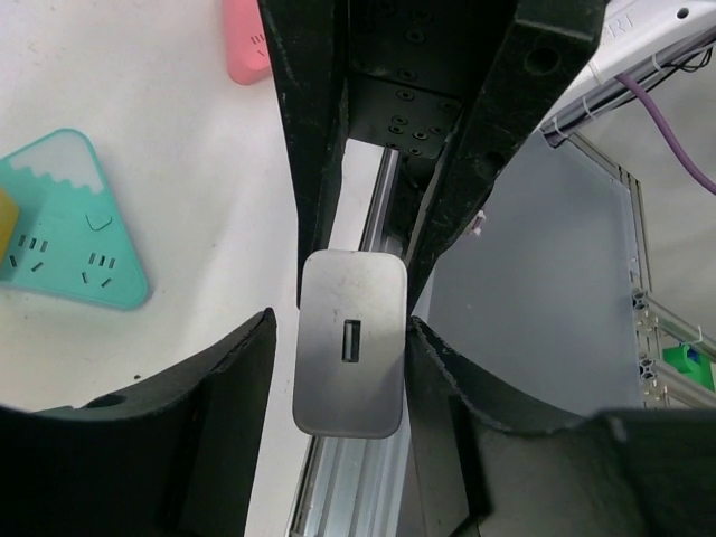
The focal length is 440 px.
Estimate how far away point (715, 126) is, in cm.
79.8
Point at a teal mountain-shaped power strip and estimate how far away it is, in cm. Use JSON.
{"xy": [71, 251], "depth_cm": 29.9}
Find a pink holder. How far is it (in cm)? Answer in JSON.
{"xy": [247, 53], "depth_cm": 43.8}
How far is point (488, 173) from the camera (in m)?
0.132
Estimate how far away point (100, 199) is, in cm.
31.2
